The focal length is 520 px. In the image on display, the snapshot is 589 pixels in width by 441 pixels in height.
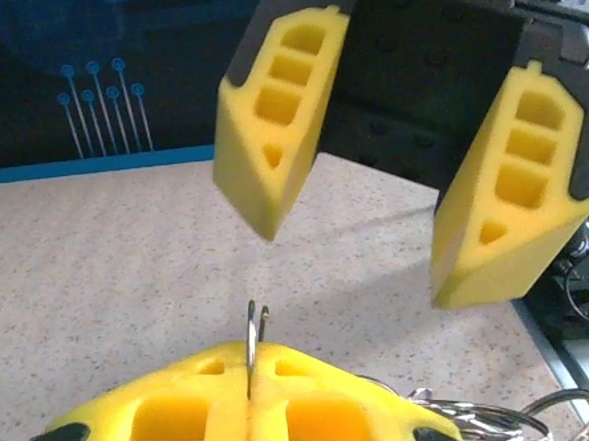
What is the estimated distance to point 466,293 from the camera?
4.69 inches

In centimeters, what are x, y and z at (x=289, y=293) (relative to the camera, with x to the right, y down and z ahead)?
(-0.5, 6.3, 45.7)

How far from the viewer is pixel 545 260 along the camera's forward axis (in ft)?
0.42

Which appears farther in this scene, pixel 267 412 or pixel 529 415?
pixel 529 415

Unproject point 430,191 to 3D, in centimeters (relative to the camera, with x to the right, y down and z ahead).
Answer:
(14.4, -3.2, 57.0)

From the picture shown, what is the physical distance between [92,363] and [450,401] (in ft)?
0.87

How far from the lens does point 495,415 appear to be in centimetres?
33.4

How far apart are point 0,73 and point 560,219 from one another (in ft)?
2.47

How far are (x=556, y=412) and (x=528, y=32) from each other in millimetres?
282

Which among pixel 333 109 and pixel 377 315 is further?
pixel 377 315

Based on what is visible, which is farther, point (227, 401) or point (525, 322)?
point (525, 322)

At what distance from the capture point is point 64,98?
0.70m

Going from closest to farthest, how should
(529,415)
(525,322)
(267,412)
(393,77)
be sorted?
1. (267,412)
2. (393,77)
3. (529,415)
4. (525,322)

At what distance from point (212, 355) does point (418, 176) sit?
0.407 feet

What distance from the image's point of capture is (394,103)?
0.569 feet

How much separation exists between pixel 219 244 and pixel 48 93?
0.38 m

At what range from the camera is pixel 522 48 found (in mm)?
139

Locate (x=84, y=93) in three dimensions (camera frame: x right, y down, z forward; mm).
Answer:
(-297, -180, 693)

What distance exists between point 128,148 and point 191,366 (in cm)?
71.5

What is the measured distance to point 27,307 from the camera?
467mm

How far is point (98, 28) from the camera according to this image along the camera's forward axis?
0.65 m

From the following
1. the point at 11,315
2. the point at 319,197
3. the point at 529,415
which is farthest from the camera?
the point at 319,197

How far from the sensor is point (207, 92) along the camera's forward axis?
27.67 inches
